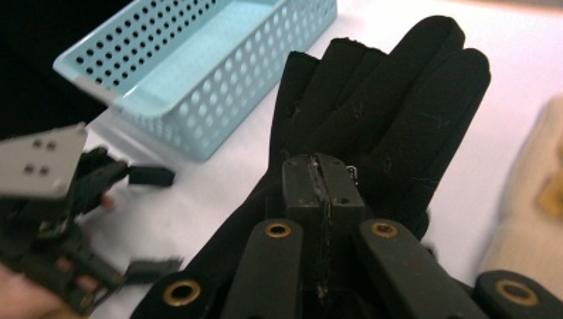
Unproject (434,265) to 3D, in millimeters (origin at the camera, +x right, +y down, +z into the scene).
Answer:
(29, 20, 57)

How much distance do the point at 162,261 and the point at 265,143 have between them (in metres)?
0.142

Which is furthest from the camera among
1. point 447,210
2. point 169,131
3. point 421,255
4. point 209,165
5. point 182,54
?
point 182,54

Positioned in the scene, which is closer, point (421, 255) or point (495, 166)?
point (421, 255)

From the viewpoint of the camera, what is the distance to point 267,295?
51 millimetres

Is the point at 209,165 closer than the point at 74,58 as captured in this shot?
Yes

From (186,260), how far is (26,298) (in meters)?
0.106

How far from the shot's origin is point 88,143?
1.221 ft

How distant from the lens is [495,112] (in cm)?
27.0

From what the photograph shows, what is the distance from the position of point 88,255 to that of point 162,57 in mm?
311

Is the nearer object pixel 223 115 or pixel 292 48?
pixel 223 115

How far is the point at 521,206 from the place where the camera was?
20.7cm

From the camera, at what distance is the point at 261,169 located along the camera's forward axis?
11.63 inches

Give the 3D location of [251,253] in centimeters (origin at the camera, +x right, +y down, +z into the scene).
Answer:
(-0.6, 1.9, 6.2)

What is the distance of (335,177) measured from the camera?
8.8cm

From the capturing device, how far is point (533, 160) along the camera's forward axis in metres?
0.225

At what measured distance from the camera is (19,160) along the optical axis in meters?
0.191

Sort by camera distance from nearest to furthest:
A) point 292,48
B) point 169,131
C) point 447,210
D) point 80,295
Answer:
point 80,295, point 447,210, point 169,131, point 292,48

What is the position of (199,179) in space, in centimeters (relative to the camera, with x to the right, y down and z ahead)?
(-8.1, 2.0, 30.6)

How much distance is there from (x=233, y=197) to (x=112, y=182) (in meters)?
0.107

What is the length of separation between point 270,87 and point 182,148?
4.65 inches

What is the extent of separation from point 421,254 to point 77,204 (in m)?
0.258

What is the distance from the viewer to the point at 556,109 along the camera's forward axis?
243 millimetres
